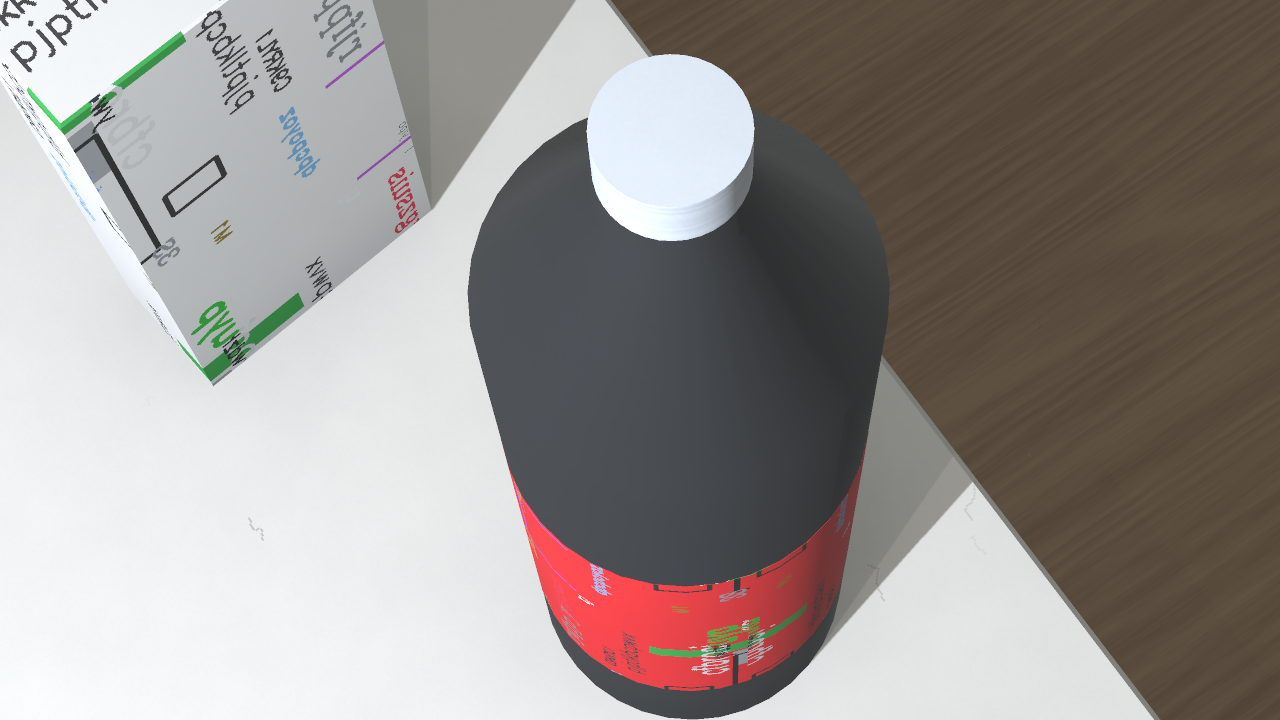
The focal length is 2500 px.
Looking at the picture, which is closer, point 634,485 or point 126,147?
point 634,485

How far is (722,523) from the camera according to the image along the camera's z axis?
0.533 m

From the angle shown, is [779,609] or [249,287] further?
[249,287]

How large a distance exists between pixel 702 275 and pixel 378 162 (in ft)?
0.905

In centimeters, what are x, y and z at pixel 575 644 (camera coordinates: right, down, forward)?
(-1.8, 7.9, 69.8)

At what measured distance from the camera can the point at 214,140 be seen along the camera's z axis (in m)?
0.646

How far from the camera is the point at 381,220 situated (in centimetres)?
76.0

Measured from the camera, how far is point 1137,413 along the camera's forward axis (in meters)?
1.487

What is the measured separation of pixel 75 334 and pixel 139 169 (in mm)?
155

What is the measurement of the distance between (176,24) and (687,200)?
20.0 centimetres

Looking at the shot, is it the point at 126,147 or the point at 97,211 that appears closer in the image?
the point at 126,147

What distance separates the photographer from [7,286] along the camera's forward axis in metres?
0.778

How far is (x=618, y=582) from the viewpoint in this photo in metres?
0.588

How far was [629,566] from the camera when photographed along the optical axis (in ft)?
1.871

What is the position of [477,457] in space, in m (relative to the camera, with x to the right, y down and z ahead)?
(-0.049, 0.029, 0.755)

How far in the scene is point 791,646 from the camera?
26.77 inches

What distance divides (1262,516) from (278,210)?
0.900m

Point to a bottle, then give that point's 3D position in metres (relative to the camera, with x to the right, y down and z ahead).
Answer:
[683, 384], at (0.008, 0.005, 0.487)
